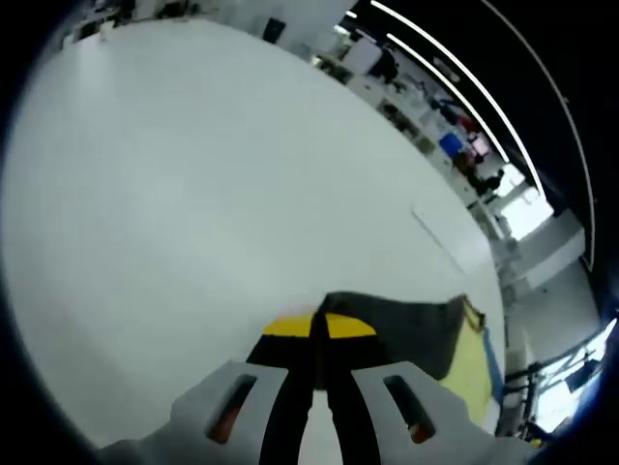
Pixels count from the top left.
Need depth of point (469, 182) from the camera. 191.9 centimeters.
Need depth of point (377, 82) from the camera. 195.4 centimeters.
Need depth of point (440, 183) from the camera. 73.0 centimeters.
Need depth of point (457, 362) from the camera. 23.3 centimeters.
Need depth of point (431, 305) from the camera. 26.0 centimeters.
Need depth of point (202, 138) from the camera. 20.1 centimeters.
